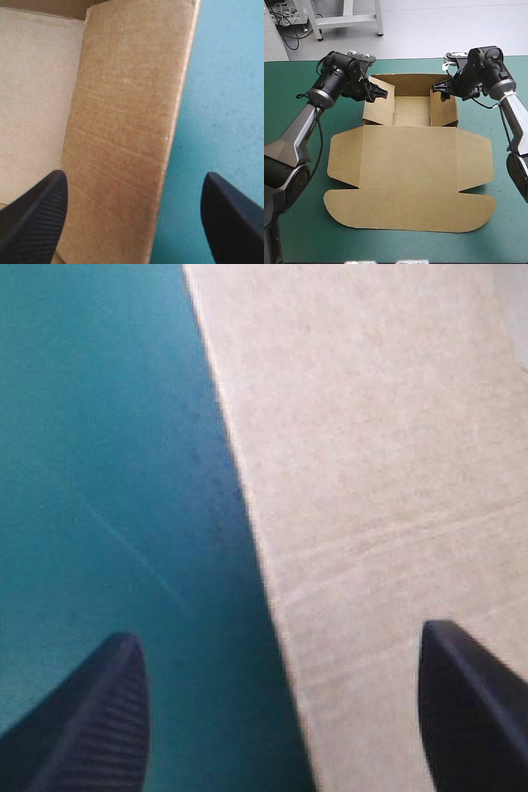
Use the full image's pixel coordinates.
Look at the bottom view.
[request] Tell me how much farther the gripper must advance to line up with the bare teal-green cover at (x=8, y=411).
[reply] 6.6 inches
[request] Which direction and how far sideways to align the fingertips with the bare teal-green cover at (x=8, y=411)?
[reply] left: 4.2 inches
